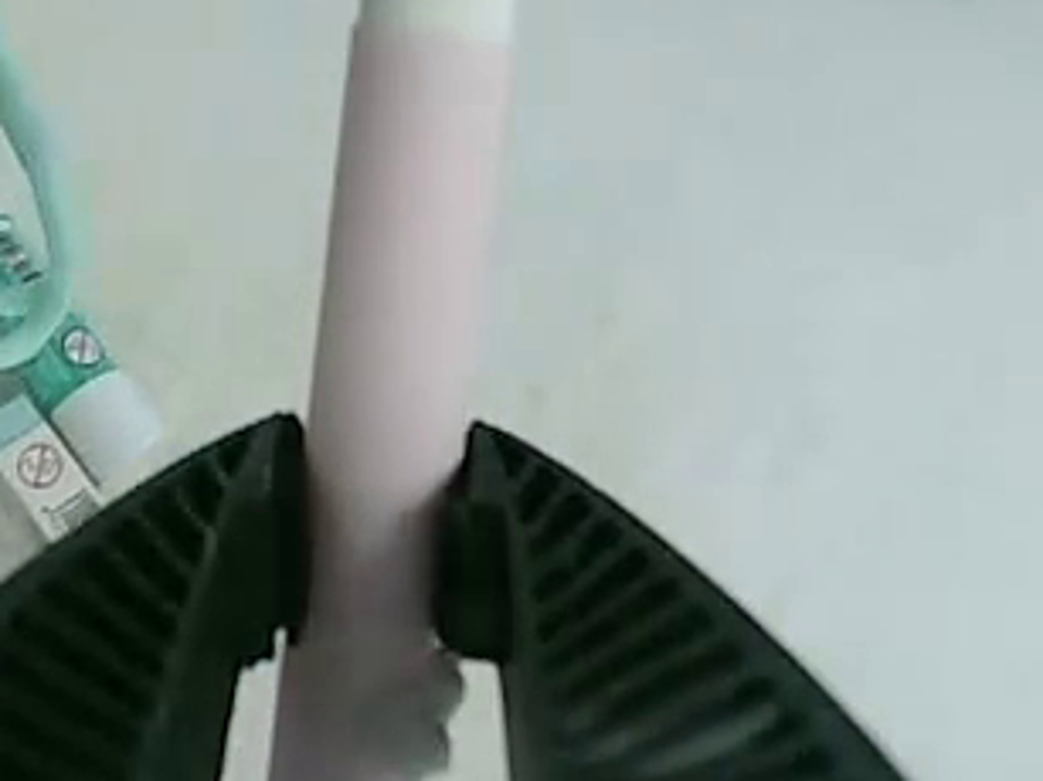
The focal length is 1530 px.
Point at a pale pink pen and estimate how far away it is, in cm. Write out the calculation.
Pixel: (409, 283)
Edges: (307, 414), (466, 431)
Apparent span = √((466 - 307)² + (431 - 414)²) = 160 px
Actual span ≈ 1.3 cm
Depth = focal length × actual span / apparent span = 1530 × 1.3 / 160 = 12.4 cm
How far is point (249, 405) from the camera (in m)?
0.378
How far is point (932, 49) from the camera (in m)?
0.476
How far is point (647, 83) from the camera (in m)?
0.444
